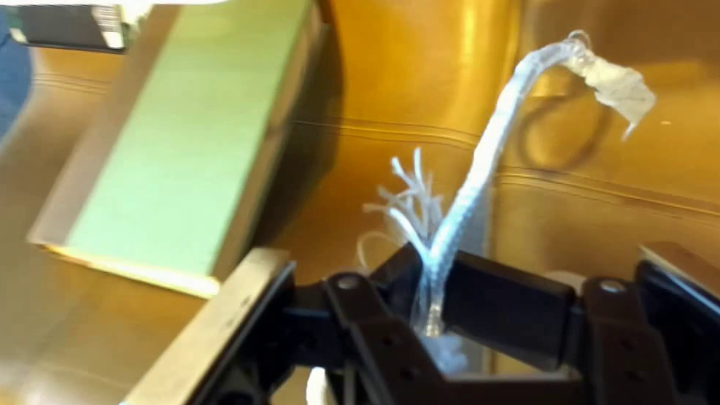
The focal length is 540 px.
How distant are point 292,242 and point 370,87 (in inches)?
5.10

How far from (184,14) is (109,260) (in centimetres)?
19.0

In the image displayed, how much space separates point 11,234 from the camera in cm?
35.7

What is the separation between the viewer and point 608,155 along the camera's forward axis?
1.137 ft

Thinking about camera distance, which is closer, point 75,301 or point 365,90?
point 75,301

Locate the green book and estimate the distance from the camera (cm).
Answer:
[195, 136], 33.3 cm

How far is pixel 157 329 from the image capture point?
298 millimetres

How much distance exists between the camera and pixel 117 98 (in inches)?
14.46

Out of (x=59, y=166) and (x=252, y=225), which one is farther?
(x=59, y=166)

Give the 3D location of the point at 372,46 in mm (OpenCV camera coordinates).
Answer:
(8, -109, 373)

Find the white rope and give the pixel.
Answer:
[478, 168]

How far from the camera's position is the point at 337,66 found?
15.39 inches

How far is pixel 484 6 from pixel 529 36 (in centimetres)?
3.4

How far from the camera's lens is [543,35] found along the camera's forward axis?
331mm

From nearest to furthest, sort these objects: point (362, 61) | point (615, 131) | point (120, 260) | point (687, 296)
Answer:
point (687, 296), point (120, 260), point (615, 131), point (362, 61)

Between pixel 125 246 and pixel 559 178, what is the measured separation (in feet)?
0.889

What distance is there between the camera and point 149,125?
34.6cm

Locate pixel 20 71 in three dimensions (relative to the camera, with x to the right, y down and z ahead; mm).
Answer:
(-965, -374, 1473)

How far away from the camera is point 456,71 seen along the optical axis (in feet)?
1.170
